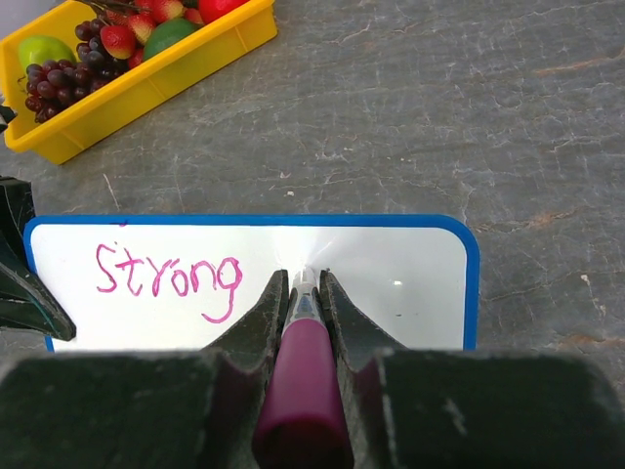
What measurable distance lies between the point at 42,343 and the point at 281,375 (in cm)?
43.2

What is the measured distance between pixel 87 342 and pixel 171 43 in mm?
361

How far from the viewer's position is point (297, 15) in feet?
1.69

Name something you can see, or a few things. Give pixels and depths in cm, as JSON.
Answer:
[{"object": "marker", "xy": [303, 381], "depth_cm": 7.1}, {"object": "tray", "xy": [147, 93], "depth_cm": 47.9}, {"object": "whiteboard", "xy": [420, 283], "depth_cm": 19.3}]

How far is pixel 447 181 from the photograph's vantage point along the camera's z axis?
35.9 centimetres

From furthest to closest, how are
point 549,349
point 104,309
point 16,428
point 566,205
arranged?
1. point 566,205
2. point 549,349
3. point 104,309
4. point 16,428

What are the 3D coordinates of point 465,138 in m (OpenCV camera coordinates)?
(0.152, -0.095, 0.374)

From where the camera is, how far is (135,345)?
261mm

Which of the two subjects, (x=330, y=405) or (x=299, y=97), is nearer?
(x=330, y=405)

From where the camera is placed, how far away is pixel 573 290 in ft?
0.97

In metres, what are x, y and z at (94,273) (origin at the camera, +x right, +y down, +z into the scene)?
(-0.147, 0.026, 0.257)

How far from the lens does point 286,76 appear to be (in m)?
0.47

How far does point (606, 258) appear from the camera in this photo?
0.980 feet

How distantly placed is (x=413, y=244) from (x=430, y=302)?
31mm

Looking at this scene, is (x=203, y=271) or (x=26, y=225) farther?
(x=26, y=225)

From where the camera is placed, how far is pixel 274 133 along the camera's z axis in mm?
437

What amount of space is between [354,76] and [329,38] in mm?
80

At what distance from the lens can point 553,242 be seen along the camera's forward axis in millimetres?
314
